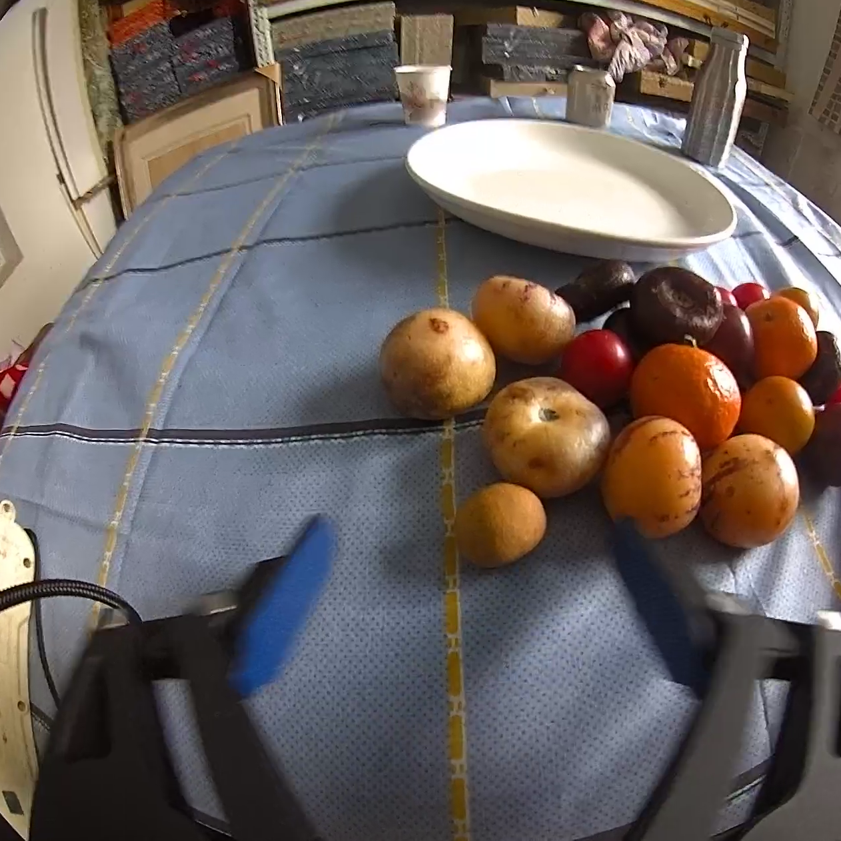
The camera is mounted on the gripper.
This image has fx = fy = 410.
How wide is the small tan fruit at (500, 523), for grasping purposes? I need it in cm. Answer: Roughly 2.8 centimeters
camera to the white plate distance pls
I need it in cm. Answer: Roughly 29.1 centimeters
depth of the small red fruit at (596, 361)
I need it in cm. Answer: Roughly 15.3 centimeters
